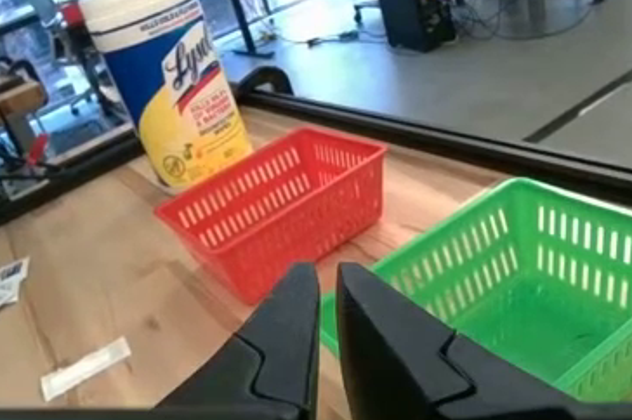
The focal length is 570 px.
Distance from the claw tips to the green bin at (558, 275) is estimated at 24cm.
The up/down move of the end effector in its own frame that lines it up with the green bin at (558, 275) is 9cm down.
